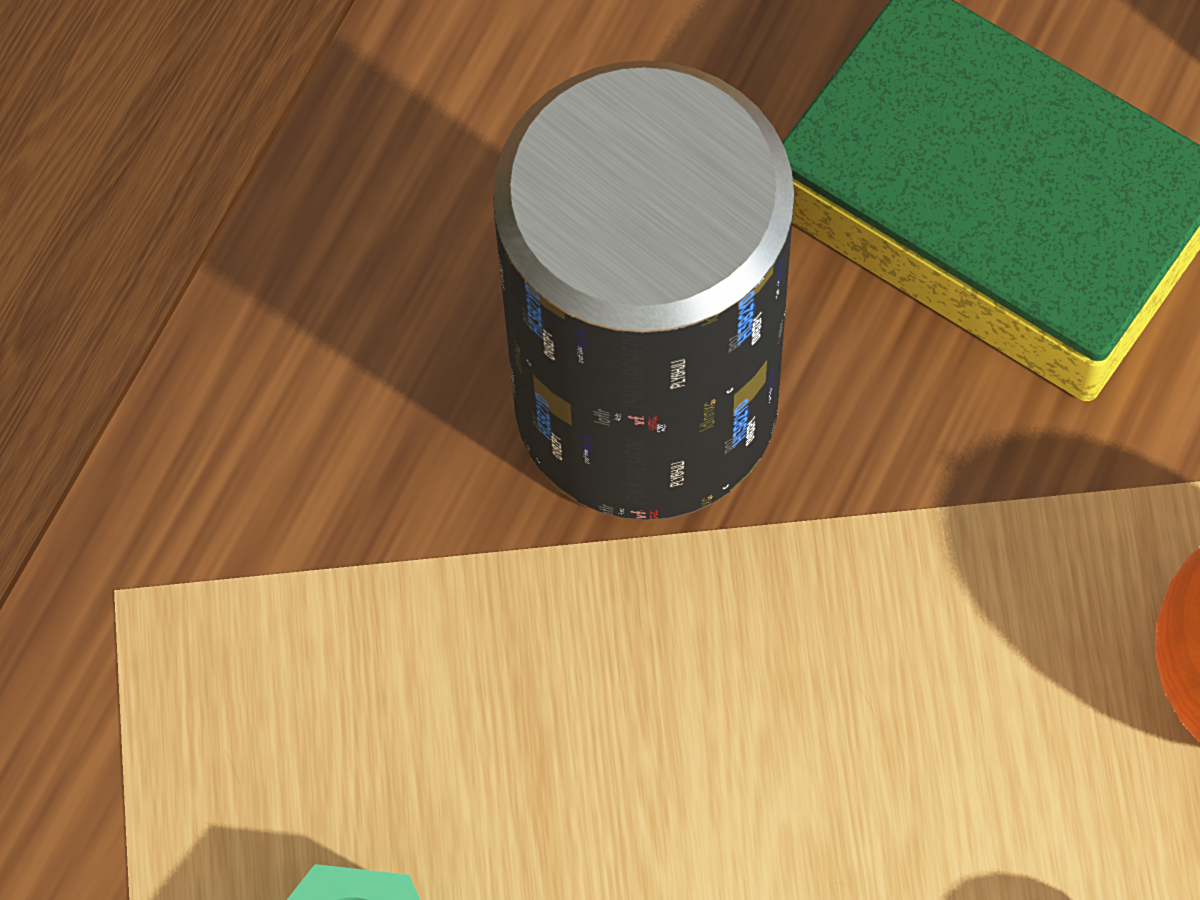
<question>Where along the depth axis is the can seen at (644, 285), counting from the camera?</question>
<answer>0.736 meters</answer>
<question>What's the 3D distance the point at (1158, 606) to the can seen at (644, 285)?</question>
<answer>0.177 meters</answer>
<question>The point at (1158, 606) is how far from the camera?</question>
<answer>0.835 meters</answer>
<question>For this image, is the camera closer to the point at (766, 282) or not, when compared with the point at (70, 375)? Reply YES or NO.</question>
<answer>YES</answer>
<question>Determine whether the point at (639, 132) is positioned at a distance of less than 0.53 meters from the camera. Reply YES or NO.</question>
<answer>NO</answer>
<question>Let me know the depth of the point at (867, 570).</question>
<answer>0.840 meters</answer>
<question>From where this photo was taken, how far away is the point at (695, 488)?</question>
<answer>0.828 meters</answer>
